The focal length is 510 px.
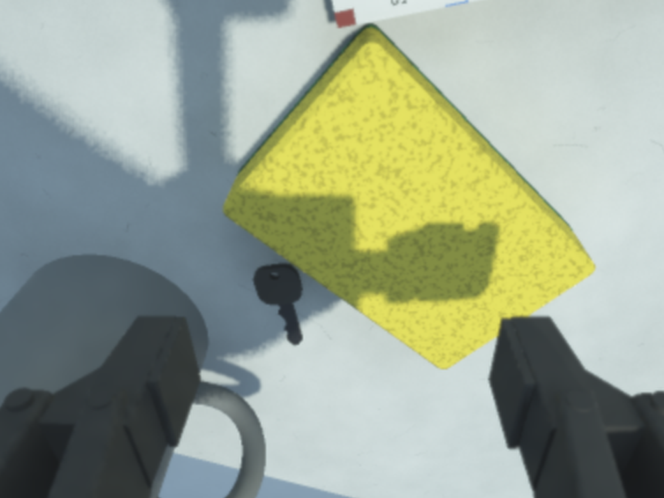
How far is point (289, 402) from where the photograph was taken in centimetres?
25.9

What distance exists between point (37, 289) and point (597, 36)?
0.21 metres

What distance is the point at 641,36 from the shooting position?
0.16 m

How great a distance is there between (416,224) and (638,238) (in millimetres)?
99

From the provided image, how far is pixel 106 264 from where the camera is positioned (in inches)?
8.17

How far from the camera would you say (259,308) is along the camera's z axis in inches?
8.85

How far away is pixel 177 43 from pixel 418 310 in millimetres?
120

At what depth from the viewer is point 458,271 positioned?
0.17 metres

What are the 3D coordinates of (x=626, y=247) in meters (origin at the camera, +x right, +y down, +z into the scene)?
(0.117, -0.001, 0.198)

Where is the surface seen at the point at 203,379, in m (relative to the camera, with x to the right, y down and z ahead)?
(-0.064, 0.065, 0.252)

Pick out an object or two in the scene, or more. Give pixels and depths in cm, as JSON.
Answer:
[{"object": "key", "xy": [280, 294], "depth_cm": 21.6}, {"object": "sponge", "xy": [404, 206], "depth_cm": 16.0}]

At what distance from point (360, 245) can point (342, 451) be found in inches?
6.34

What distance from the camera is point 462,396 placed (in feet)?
0.83

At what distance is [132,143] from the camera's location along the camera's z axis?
18.4 centimetres

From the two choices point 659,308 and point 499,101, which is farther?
point 659,308

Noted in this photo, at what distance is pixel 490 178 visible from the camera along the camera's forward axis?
0.15 meters
